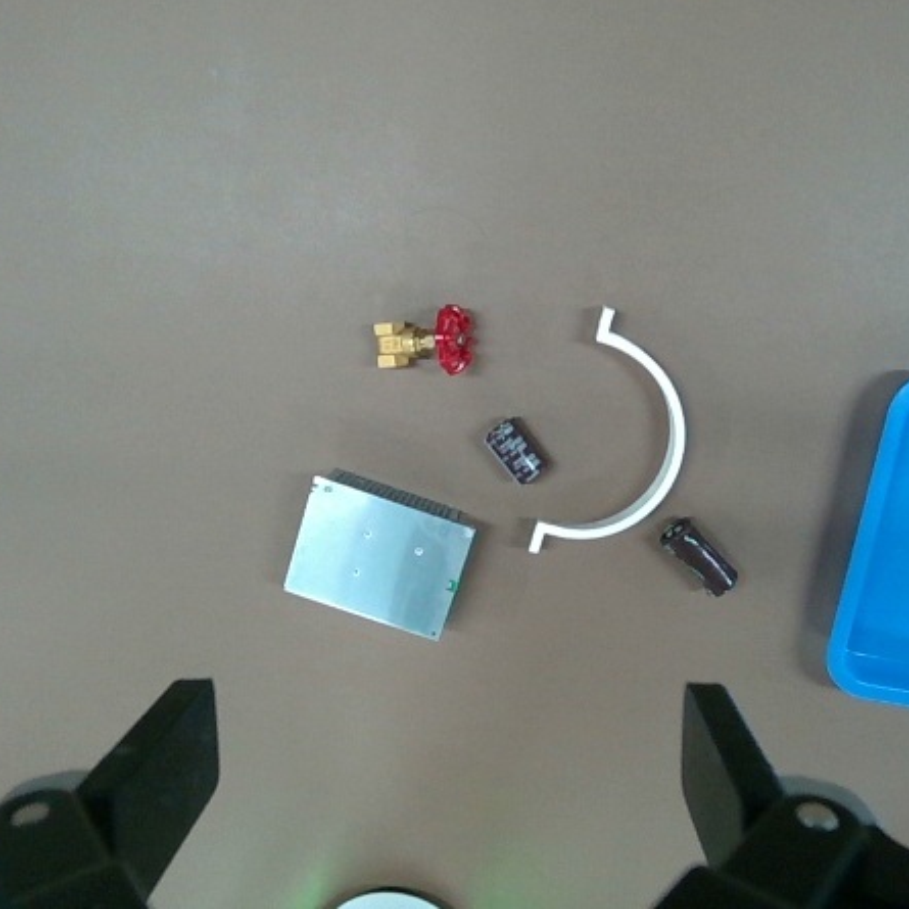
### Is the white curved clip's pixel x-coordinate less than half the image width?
no

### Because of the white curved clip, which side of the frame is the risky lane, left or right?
right

